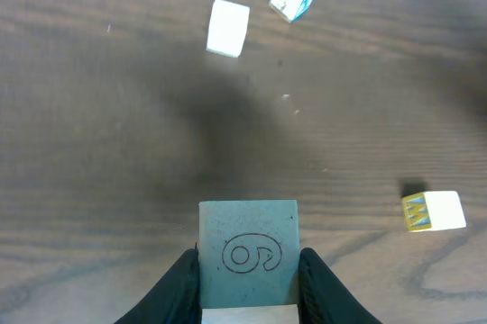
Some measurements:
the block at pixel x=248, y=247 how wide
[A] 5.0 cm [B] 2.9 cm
B
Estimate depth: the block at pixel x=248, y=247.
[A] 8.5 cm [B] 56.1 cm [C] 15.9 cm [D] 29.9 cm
A
